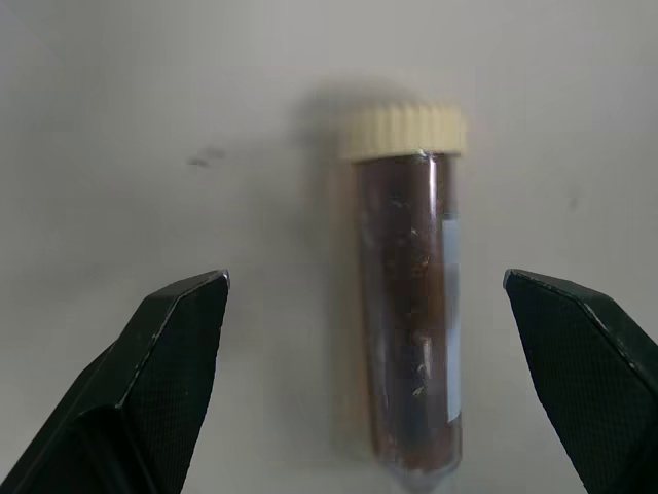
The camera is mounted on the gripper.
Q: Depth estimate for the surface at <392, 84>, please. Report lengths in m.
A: about 0.129 m
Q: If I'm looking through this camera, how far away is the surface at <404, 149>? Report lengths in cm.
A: about 10.8 cm
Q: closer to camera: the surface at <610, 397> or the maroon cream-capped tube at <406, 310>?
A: the surface at <610, 397>
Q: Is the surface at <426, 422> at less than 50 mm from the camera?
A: no
